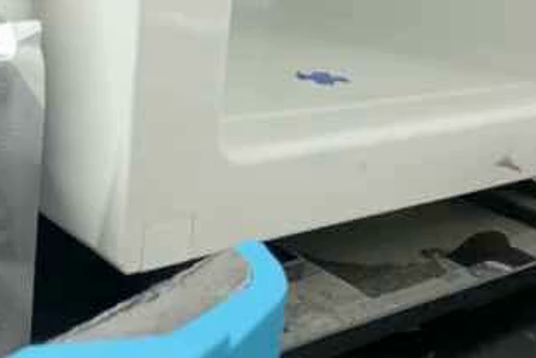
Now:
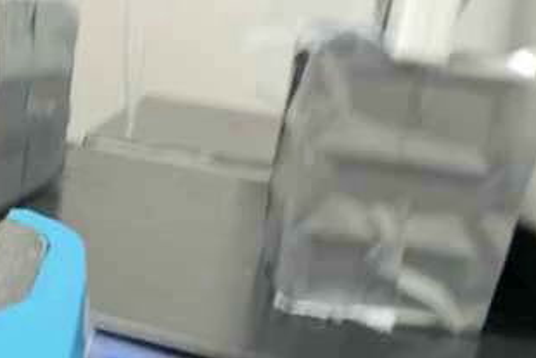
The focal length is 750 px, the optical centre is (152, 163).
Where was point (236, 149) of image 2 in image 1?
out of view
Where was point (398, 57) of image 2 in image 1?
out of view
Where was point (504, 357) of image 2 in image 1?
out of view
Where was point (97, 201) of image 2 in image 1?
out of view
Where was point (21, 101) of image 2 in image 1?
out of view
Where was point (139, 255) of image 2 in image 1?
out of view
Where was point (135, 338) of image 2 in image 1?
out of view
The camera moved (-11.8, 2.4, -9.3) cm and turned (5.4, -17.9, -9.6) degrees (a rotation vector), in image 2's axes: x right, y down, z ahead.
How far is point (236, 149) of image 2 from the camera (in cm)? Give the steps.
Match in image 1: out of view, so can't triangulate
Depth by eye ≈ 60.0 cm
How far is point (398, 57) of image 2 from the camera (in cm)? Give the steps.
Match in image 1: out of view, so can't triangulate
Depth by eye ≈ 29.2 cm
